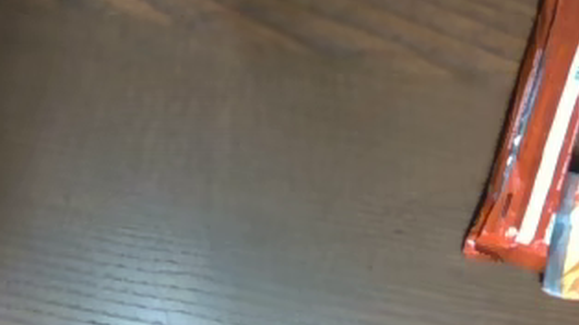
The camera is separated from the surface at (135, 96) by 33.3 cm.
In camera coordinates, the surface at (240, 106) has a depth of 33.7 cm.
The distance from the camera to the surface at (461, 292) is 35.0 cm.
